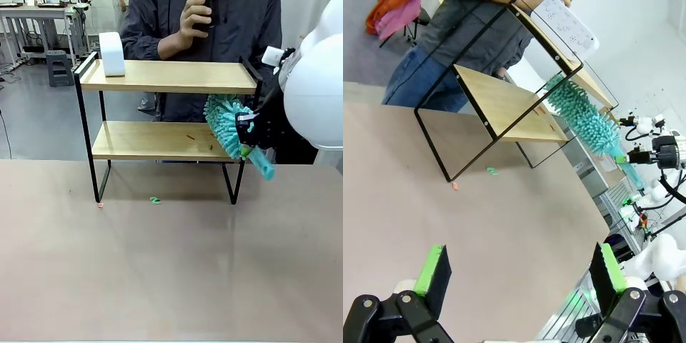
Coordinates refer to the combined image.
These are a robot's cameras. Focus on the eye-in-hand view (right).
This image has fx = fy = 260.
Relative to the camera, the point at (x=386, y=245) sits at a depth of 0.37 m.
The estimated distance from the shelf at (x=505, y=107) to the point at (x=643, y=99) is 3.39 m.
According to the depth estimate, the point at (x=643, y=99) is 3.29 m from the camera.
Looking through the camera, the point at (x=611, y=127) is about 0.67 m away.
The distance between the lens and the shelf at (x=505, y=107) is 0.60 m.
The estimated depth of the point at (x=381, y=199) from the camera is 0.42 m.
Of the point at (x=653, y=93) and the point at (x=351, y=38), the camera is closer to the point at (x=351, y=38).
